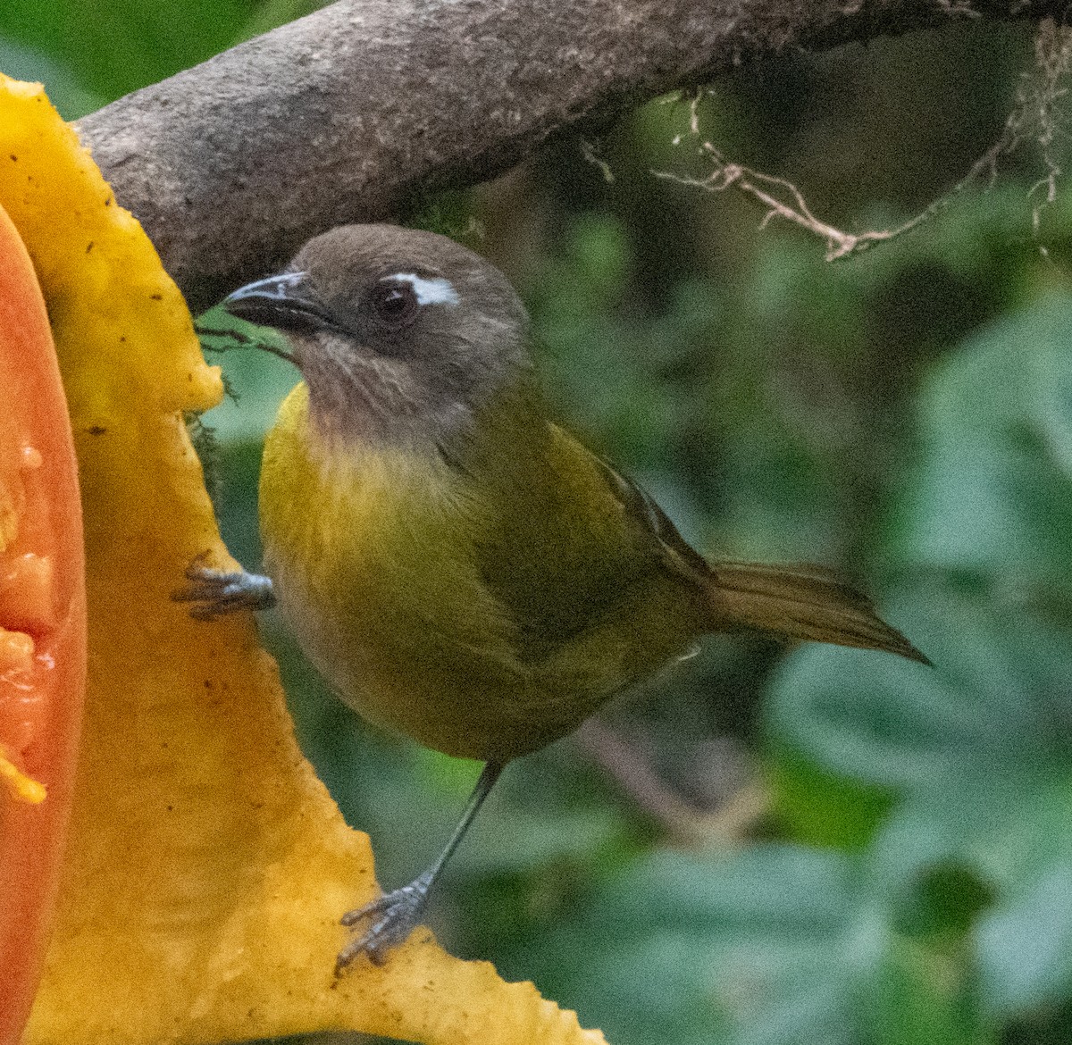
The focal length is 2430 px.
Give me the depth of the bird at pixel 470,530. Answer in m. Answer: Maybe 0.40 m.
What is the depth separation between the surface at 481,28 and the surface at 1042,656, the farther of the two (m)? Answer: 0.25 m behind.
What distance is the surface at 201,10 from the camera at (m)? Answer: The depth is 0.40 m.
